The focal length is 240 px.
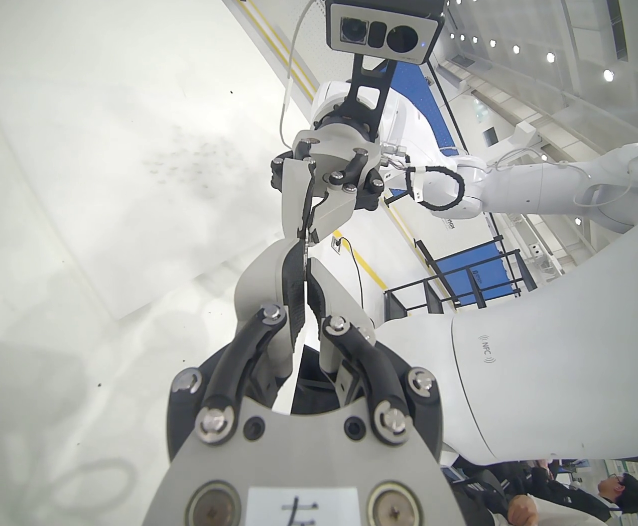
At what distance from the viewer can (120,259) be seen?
180 mm

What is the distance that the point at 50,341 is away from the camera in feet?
0.441

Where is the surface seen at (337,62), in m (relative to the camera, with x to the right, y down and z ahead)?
(0.187, -2.057, 2.388)

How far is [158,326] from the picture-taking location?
0.621 ft

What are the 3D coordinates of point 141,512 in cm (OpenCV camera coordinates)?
(-11.9, 16.8, 14.0)

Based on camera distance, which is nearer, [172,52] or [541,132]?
[172,52]

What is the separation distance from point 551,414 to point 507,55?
23.142ft

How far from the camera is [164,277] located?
20.4 cm

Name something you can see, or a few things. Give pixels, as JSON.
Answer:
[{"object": "small flat metal key", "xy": [306, 256]}]

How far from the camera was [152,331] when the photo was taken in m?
0.184

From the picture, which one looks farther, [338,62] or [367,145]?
[338,62]

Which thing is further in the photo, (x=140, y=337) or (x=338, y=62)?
(x=338, y=62)

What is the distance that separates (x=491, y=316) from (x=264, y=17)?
3164 millimetres

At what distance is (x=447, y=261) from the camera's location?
13.987 feet

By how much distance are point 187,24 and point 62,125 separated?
0.977ft

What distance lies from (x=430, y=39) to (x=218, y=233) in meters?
0.241

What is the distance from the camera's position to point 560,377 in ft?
0.862

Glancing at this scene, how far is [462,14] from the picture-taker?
4.813 metres
